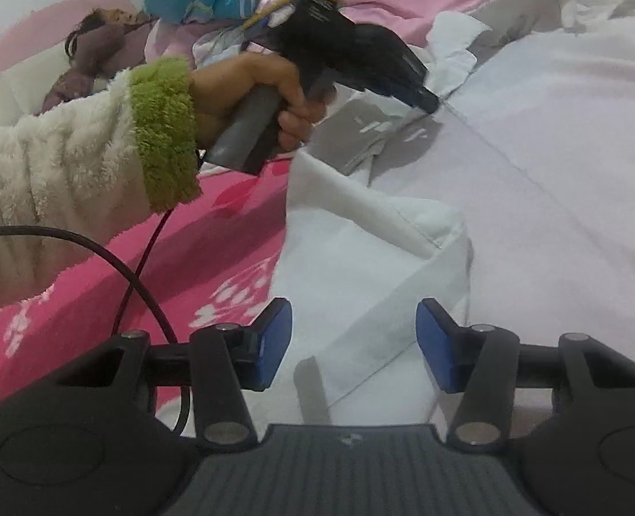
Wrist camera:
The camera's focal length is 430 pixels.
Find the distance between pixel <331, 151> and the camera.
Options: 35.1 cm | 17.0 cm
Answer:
35.1 cm
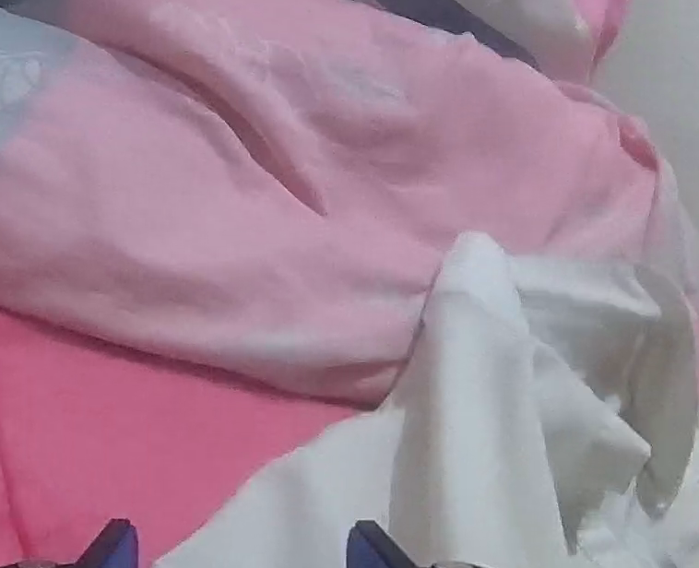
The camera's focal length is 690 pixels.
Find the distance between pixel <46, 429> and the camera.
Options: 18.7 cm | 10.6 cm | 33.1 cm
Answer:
18.7 cm
